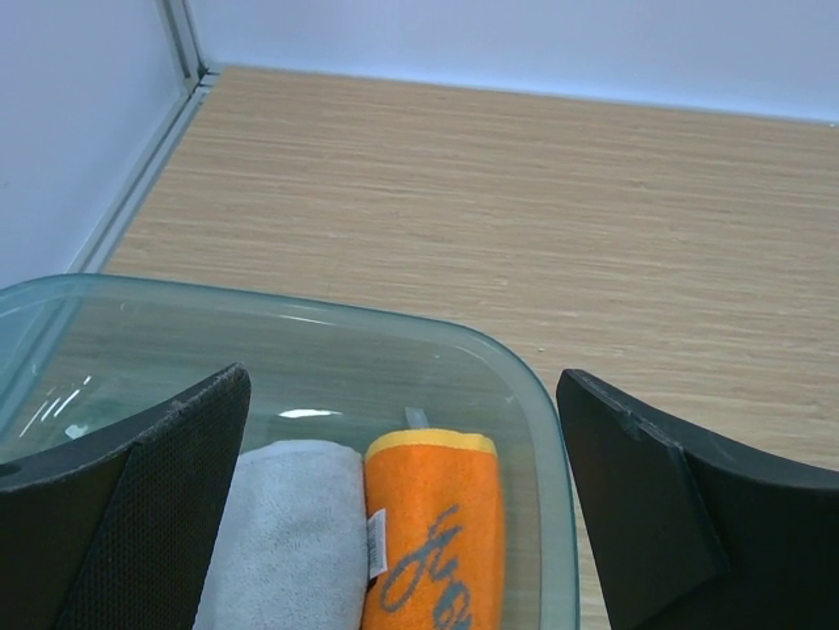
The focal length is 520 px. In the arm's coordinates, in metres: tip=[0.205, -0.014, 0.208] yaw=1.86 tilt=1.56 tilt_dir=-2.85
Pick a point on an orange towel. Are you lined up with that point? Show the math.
Orange towel: at (433, 479)
Where the gripper would land if lowered vertically: (396, 525)
Offset right in the picture ≈ 0.018 m
Offset up in the picture ≈ 0.023 m
Picture right, in the arm's axes = (cos(yaw), sin(yaw)) = (cos(1.86), sin(1.86)) = (-0.285, 0.958)
Picture up, in the arm's axes = (-sin(yaw), cos(yaw)) = (-0.958, -0.285)
Move = offset right × picture right + offset up × picture up = 0.018 × (-0.285, 0.958) + 0.023 × (-0.958, -0.285) = (-0.027, 0.011) m
New position = tip + move = (0.205, -0.014) + (-0.027, 0.011) = (0.178, -0.003) m
Distance to move = √((-0.027)² + 0.011²) = 0.029 m
Lined up (within 0.02 m)? 0.029 ≥ 0.02, so no
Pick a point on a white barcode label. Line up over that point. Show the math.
White barcode label: at (376, 525)
Where the gripper would land if lowered vertically: (396, 525)
Offset right in the picture ≈ -0.010 m
Offset up in the picture ≈ 0.001 m
Picture right, in the arm's axes = (cos(yaw), sin(yaw)) = (cos(1.86), sin(1.86)) = (-0.285, 0.958)
Picture up, in the arm's axes = (-sin(yaw), cos(yaw)) = (-0.958, -0.285)
Move = offset right × picture right + offset up × picture up = -0.010 × (-0.285, 0.958) + 0.001 × (-0.958, -0.285) = (0.002, -0.010) m
New position = tip + move = (0.205, -0.014) + (0.002, -0.010) = (0.207, -0.024) m
Distance to move = √(0.002² + (-0.010)²) = 0.010 m
Lined up already (within 0.02 m)? 0.010 < 0.02, so yes
